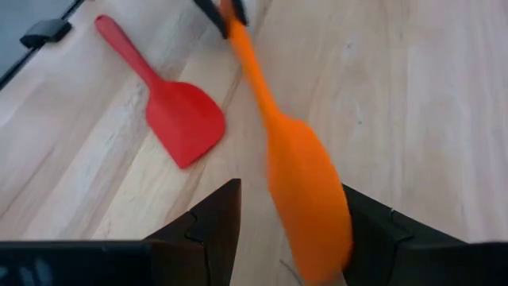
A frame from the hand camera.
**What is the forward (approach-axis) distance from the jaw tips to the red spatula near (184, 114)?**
about 0.054 m

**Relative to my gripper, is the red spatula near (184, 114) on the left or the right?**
left

